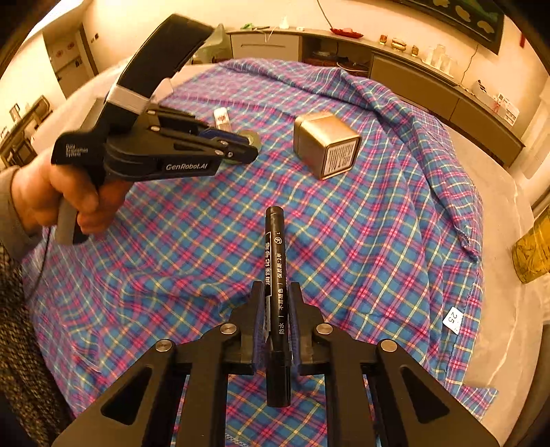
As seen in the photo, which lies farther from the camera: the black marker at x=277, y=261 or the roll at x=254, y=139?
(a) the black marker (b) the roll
(b)
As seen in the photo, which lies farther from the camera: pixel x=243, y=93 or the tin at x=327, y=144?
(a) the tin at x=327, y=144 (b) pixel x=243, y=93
(b)
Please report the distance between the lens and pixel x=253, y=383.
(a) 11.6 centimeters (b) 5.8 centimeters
(a)
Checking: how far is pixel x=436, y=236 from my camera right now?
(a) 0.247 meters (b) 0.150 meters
(b)
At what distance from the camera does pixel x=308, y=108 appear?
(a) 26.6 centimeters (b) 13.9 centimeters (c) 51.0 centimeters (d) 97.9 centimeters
(a)
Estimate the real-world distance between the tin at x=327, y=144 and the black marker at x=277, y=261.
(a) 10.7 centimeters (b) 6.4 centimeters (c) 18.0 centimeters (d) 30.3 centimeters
(a)
